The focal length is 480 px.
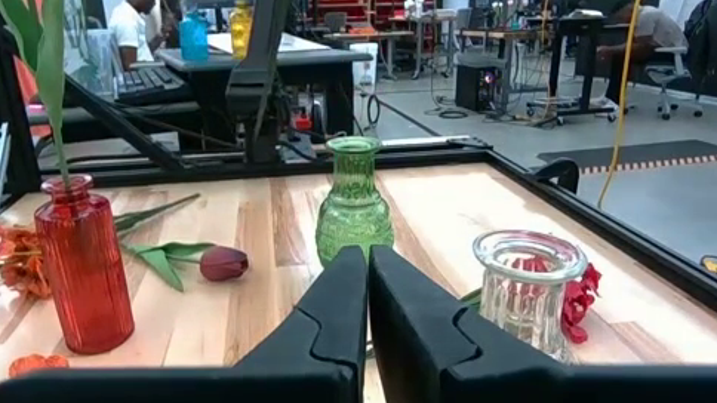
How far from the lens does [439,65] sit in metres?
5.689

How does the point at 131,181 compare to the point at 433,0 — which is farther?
the point at 433,0

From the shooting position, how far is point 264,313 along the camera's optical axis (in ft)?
1.338

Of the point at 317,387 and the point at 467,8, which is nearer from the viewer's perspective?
the point at 317,387

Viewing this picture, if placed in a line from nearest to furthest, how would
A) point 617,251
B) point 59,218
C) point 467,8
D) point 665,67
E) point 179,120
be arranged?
point 59,218
point 617,251
point 179,120
point 665,67
point 467,8

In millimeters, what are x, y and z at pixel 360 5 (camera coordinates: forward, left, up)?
(5261, -17, 2182)

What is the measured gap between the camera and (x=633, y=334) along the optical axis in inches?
15.36

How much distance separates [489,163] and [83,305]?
24.90 inches

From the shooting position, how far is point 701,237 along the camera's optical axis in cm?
251.1

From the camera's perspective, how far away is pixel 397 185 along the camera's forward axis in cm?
70.2

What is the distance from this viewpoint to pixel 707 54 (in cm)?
471.7

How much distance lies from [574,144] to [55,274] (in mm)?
4154

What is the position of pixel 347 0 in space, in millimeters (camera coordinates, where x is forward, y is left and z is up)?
(5203, 130, 2212)

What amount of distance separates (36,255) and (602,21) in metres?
4.872

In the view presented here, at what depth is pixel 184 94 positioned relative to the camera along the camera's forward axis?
3.215 ft

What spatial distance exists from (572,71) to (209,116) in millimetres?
5075

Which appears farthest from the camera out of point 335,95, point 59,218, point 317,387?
point 335,95

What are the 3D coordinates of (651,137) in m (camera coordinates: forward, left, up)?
(4.212, -2.467, 0.550)

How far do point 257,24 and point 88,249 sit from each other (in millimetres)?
456

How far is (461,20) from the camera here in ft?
17.637

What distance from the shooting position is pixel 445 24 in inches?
213.77

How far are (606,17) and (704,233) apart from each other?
2584 millimetres
